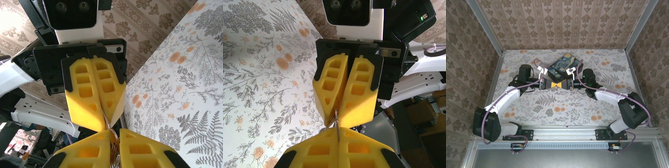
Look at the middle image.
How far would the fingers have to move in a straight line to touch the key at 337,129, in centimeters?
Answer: 1.1 cm in a straight line.
